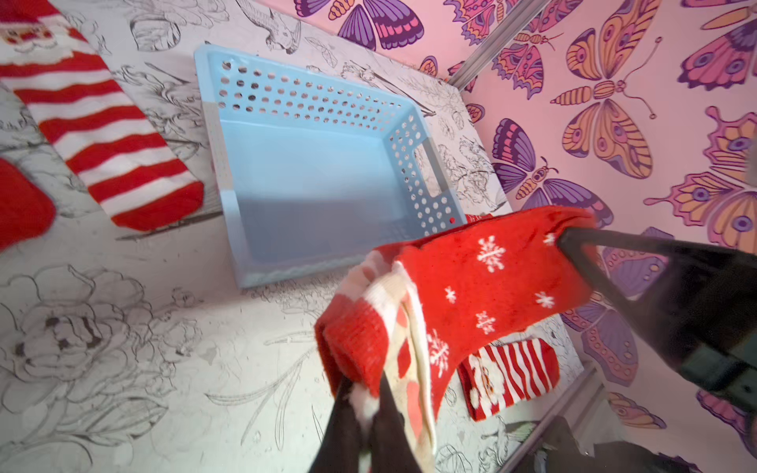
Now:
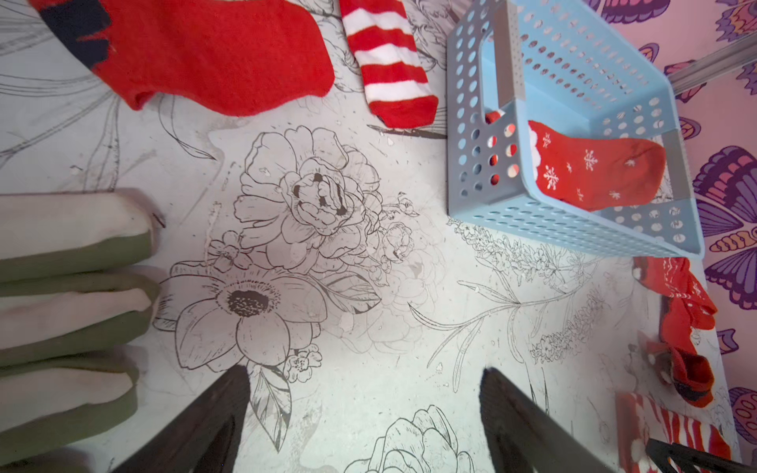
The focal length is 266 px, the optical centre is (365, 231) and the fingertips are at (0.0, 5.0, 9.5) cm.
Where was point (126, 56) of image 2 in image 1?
out of view
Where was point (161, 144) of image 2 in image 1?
out of view
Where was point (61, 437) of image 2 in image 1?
out of view
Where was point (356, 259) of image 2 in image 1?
[125, 383]
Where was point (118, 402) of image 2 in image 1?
out of view
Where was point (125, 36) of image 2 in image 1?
out of view
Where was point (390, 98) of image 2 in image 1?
[137, 205]
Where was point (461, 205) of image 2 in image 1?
[242, 277]
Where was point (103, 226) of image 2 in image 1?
out of view
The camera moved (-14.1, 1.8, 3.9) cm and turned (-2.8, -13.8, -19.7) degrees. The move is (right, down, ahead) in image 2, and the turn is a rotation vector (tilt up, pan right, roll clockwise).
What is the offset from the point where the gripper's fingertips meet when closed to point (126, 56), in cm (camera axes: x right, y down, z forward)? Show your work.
In image 1: out of view, so can't triangulate
Depth by eye ≈ 13.2 cm
Right of the camera ≈ -11.9 cm
Down from the camera ≈ -8.2 cm
Offset = (right, down, depth) − fingertips = (-11.9, -8.2, 13.2) − (0.0, 5.0, 9.5) = (-11.9, -13.2, 3.7) cm
Would closing now pinch that exact spot? no
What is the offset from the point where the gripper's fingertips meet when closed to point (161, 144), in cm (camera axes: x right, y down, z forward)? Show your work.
In image 1: out of view, so can't triangulate
Depth by eye ≈ 15.8 cm
Right of the camera ≈ -12.1 cm
Down from the camera ≈ -4.9 cm
Offset = (right, down, depth) − fingertips = (-12.1, -4.9, 15.8) − (0.0, 5.0, 9.5) = (-12.1, -9.9, 6.3) cm
Would closing now pinch that exact spot? no
